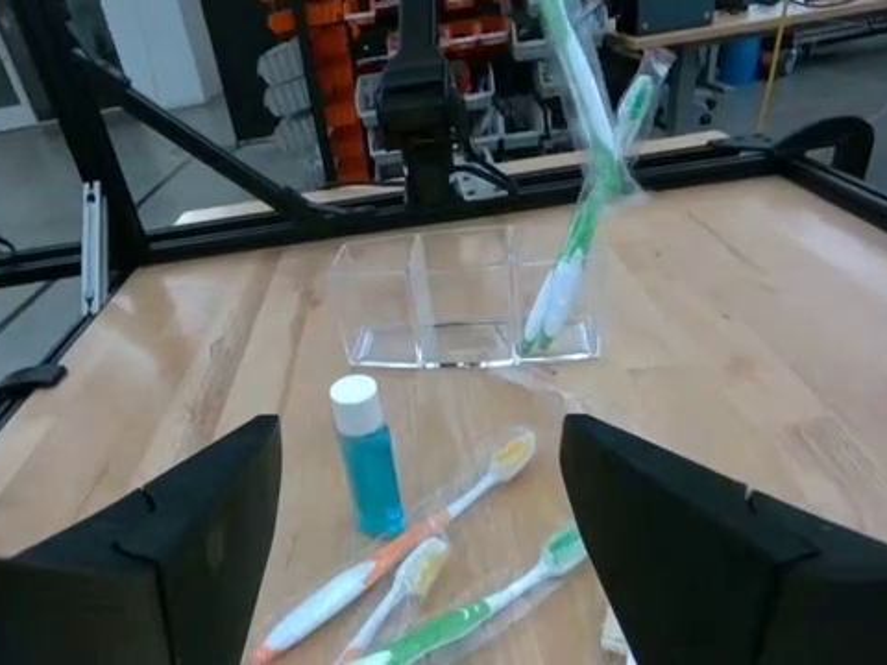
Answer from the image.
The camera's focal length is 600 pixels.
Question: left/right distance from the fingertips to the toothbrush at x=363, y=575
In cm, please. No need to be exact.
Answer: 1 centimeter to the left.

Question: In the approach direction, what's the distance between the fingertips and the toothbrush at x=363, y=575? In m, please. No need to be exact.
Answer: About 0.13 meters.

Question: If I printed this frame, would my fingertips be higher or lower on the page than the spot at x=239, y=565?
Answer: The fingertips are higher in the frame.

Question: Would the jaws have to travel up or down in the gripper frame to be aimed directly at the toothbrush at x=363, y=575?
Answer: Move down.

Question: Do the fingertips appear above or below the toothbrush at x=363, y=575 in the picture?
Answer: The fingertips appear above the toothbrush at x=363, y=575 in the picture.

